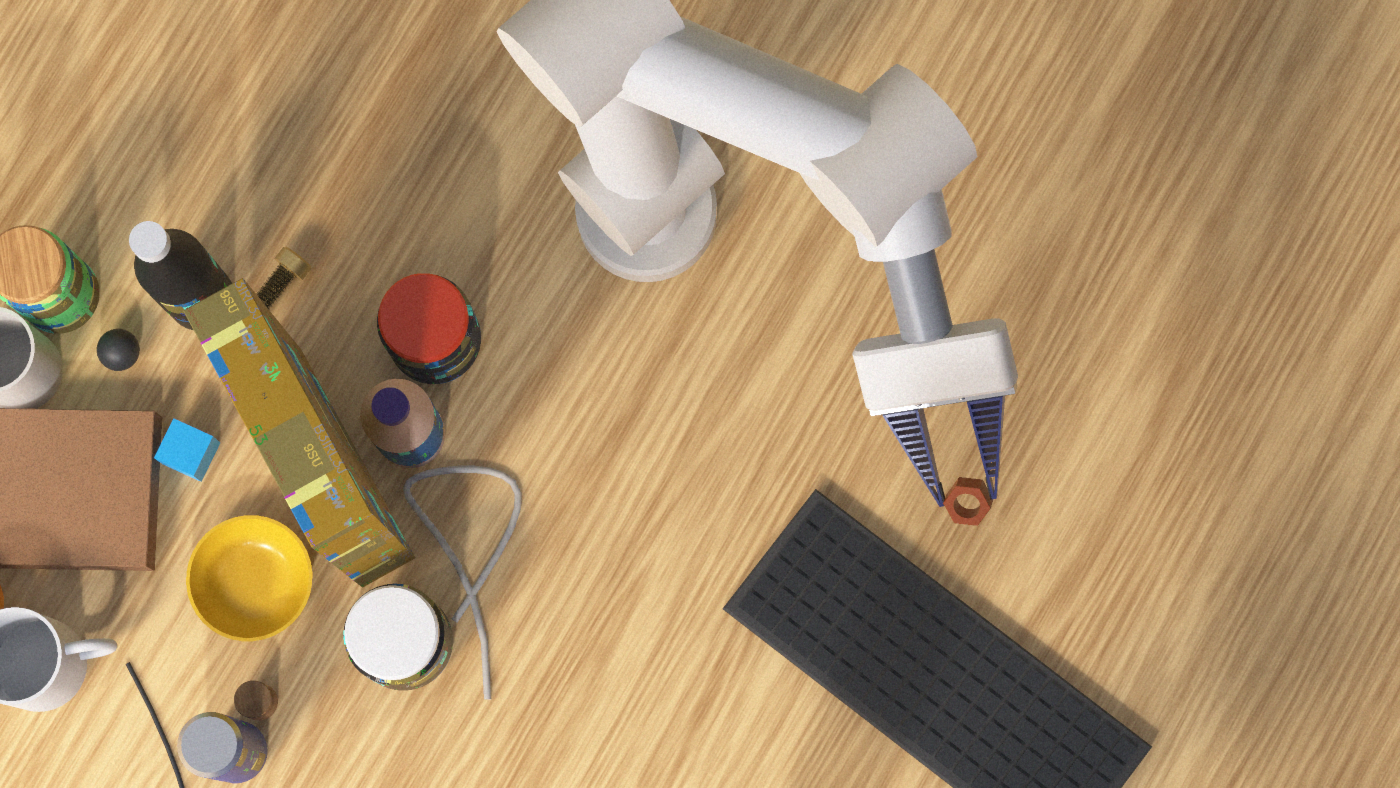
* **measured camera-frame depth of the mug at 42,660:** 8.2ft
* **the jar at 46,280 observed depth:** 7.9ft
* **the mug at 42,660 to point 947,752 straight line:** 2.5ft
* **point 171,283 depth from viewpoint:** 7.9ft
